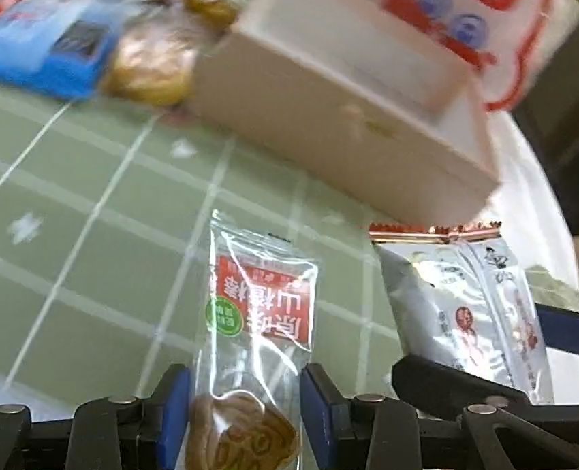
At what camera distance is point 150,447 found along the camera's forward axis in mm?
88

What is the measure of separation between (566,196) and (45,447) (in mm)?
2557

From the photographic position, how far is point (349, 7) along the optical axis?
43.0 centimetres

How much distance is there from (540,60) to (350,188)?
304 mm

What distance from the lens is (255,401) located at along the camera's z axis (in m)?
0.13

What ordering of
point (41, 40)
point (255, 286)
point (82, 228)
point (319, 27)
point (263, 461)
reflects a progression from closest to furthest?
point (263, 461) → point (255, 286) → point (82, 228) → point (41, 40) → point (319, 27)

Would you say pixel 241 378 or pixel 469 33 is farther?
pixel 469 33

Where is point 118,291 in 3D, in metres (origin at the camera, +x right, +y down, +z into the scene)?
(-0.073, 0.024, 0.210)

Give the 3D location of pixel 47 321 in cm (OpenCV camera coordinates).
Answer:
(-9.7, 3.4, 18.7)

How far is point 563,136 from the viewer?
2476 mm

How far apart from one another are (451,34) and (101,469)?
497 mm

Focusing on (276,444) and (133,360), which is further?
(133,360)

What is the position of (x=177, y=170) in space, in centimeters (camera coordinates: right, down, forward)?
(-6.1, -3.6, 27.5)

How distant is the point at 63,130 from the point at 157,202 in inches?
2.72

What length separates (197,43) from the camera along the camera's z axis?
0.37 meters

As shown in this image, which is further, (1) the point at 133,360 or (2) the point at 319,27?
(2) the point at 319,27

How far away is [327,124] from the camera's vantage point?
304 mm

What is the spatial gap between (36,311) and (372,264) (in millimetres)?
187

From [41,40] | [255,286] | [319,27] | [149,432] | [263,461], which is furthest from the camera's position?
[319,27]

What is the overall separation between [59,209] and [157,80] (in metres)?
0.12

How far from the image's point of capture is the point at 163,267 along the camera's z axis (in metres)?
0.23

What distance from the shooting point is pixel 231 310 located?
0.15 metres

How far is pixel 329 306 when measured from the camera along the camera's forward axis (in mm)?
260
